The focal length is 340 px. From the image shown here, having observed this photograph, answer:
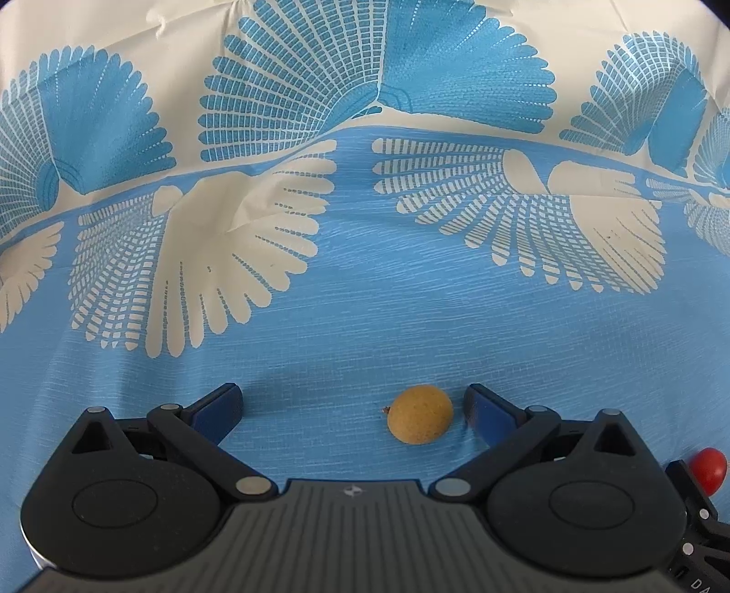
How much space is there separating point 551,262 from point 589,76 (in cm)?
15.9

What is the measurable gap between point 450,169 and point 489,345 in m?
0.123

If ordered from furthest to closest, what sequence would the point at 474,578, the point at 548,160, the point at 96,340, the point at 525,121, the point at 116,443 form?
the point at 548,160, the point at 525,121, the point at 96,340, the point at 116,443, the point at 474,578

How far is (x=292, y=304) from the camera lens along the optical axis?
0.180 meters

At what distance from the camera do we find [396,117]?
20.1 centimetres

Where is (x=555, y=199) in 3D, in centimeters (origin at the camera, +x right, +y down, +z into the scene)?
(15.0, -7.9, 21.4)

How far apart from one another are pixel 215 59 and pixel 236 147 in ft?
0.247

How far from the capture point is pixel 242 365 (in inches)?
6.39

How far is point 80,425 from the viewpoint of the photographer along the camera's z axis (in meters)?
0.069

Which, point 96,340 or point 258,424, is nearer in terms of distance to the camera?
point 258,424

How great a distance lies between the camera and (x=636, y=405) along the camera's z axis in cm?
13.2

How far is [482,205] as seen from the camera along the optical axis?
204mm

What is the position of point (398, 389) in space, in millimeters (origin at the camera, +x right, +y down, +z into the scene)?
(19, 38, 151)

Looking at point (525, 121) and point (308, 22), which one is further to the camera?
point (525, 121)

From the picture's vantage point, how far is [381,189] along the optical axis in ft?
0.683

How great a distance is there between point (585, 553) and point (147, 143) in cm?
32.6

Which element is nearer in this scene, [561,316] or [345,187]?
[561,316]

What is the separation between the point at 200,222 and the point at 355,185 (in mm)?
107

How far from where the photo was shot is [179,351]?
16.6 cm

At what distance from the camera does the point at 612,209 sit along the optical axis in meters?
0.212

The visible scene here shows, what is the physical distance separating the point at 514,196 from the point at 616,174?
0.139m

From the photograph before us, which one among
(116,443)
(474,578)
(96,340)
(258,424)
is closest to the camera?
(474,578)

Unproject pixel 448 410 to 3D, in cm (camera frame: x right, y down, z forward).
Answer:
(3.7, 4.2, 12.9)
